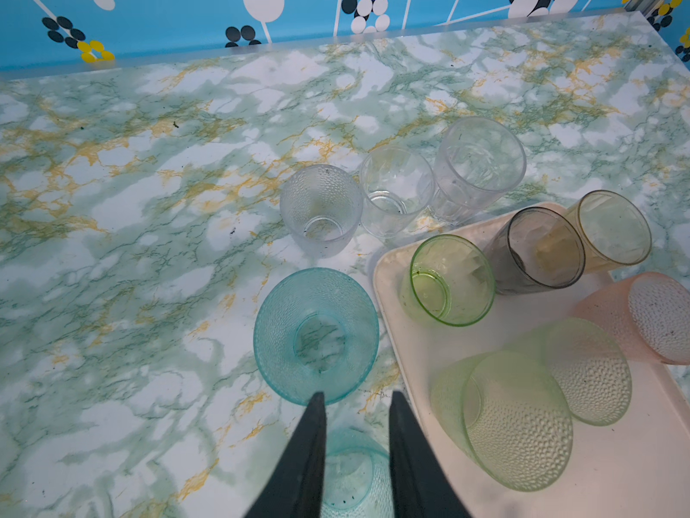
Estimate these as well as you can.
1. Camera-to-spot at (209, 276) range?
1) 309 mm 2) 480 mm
1
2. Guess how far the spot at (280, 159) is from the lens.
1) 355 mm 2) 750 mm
1
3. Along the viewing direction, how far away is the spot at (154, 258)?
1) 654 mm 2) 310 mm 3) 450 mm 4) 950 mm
2
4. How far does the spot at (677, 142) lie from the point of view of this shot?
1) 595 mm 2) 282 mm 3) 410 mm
3
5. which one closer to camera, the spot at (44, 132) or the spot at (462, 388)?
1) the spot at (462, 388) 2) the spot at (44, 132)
1
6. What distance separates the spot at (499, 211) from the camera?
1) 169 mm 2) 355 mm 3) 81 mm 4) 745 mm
2
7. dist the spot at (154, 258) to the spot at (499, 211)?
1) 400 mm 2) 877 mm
1
